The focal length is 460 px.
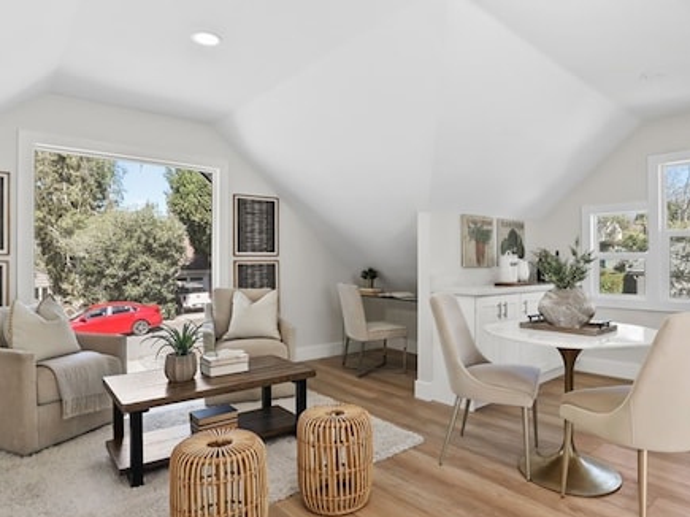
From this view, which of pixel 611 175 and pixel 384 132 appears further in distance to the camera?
pixel 611 175

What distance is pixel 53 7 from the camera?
2.34 m

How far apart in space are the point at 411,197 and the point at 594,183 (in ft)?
6.79

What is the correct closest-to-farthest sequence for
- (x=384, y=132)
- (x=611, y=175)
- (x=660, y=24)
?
(x=660, y=24)
(x=384, y=132)
(x=611, y=175)

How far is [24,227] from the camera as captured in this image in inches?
149

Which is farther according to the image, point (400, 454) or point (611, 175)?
point (611, 175)

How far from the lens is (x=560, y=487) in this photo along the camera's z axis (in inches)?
86.9

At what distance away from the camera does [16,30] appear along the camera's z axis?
235 cm

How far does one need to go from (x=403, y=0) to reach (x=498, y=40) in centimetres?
70

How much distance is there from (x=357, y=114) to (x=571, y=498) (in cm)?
278

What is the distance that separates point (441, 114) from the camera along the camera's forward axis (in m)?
3.10

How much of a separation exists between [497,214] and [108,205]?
371 centimetres

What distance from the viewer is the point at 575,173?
173 inches

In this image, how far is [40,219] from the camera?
13.8ft

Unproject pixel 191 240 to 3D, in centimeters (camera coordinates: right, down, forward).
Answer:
(-154, -18, 479)

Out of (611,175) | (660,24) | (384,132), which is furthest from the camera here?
(611,175)

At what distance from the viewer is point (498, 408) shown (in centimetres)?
353

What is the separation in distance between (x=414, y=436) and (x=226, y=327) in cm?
199

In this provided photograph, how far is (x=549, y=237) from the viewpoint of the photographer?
481 centimetres

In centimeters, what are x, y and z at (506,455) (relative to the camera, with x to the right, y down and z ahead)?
(97, 117, 265)

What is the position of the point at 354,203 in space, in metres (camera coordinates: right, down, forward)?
(0.11, -0.52, 4.41)

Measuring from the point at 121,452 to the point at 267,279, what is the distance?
2.58 meters
